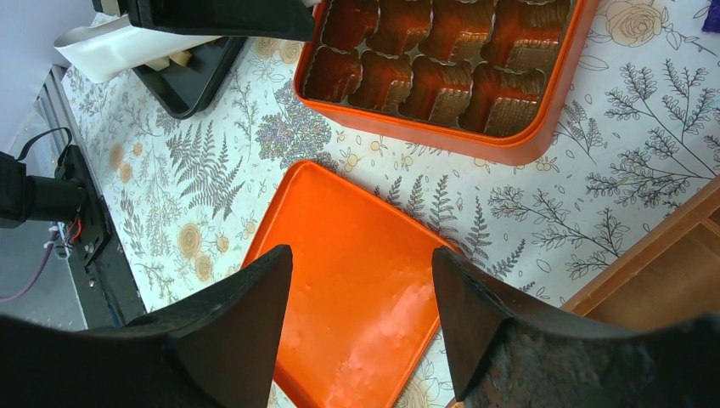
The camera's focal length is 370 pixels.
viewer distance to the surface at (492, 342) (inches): 3.1
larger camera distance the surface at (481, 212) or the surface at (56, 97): surface at (56, 97)
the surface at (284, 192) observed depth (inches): 13.7
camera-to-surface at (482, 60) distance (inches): 8.7
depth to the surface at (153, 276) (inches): 17.6
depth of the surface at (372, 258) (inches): 11.7
